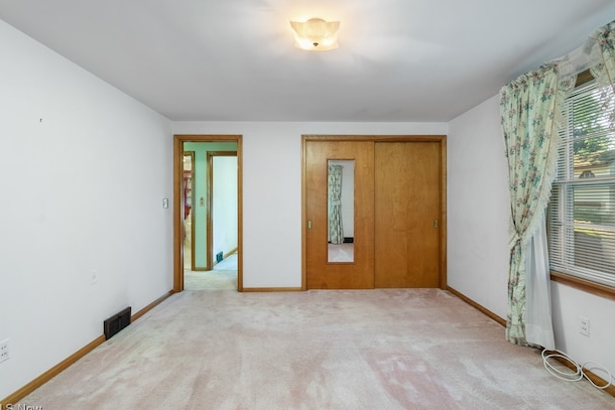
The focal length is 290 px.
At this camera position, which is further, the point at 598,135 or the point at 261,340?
the point at 261,340

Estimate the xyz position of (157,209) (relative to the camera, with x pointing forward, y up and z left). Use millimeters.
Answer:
(3476, -51, 1811)

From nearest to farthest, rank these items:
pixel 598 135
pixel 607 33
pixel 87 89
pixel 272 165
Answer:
pixel 607 33, pixel 598 135, pixel 87 89, pixel 272 165

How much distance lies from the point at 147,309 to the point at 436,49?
369 cm

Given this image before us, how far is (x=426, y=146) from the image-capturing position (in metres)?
4.00

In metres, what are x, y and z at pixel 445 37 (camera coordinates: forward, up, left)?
(1.82, 1.06, -0.88)

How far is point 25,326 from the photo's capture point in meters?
1.81

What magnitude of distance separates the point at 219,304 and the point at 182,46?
8.83 feet

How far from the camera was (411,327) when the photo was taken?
9.01 feet

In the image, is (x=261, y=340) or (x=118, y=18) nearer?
(x=118, y=18)

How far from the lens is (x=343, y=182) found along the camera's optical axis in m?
3.95

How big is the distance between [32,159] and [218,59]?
1.39 meters

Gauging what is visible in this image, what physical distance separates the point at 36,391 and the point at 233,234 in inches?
191

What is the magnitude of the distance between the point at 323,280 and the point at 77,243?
2.74 meters

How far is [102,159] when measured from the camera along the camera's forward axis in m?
2.53

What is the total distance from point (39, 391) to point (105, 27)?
2.33m

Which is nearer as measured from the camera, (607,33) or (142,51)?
(607,33)

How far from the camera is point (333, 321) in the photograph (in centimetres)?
290

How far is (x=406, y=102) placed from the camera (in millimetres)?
3053

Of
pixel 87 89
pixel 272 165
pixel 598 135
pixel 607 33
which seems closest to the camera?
pixel 607 33

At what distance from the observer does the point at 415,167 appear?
398 centimetres

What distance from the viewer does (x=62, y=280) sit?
209cm

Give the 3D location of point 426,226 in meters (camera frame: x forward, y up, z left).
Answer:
(3.99, -0.30, -1.67)
